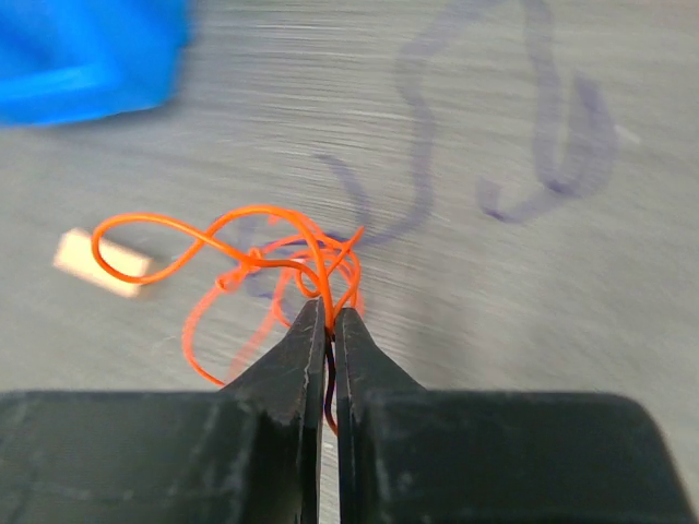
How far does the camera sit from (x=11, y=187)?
1.185 feet

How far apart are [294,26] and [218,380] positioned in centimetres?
22.1

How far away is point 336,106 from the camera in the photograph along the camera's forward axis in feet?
0.896

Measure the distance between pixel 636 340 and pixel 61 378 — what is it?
0.329 m

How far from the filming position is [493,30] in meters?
0.250

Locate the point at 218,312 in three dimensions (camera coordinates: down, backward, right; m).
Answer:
(0.029, -0.272, -0.076)

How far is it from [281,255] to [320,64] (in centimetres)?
11.8

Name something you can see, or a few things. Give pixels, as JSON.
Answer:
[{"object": "orange cable", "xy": [251, 259]}]

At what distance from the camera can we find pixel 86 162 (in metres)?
0.337

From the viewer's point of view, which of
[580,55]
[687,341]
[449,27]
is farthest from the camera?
[449,27]

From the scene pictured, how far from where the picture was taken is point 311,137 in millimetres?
275

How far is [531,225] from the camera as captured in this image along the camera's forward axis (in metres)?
0.223

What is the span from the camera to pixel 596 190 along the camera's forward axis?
0.216m

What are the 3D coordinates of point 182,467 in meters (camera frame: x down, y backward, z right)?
(0.014, -0.031, -0.011)

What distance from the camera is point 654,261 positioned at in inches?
7.98

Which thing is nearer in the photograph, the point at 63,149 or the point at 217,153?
the point at 217,153

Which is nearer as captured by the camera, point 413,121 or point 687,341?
point 687,341

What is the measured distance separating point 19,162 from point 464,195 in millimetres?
346
